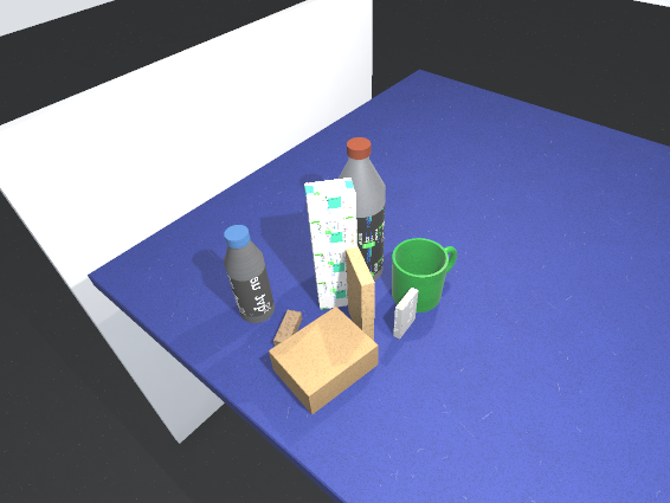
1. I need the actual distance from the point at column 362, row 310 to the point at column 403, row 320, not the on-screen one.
6.7 centimetres
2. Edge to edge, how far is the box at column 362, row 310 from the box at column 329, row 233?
0.8 centimetres
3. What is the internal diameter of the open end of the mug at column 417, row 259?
7.0 centimetres
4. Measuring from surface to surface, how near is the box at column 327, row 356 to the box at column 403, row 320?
4.8 centimetres
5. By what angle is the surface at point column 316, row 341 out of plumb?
90°
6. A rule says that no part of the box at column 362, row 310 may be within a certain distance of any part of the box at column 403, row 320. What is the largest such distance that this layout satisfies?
2.9 centimetres
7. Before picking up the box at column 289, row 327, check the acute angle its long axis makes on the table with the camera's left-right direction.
74°
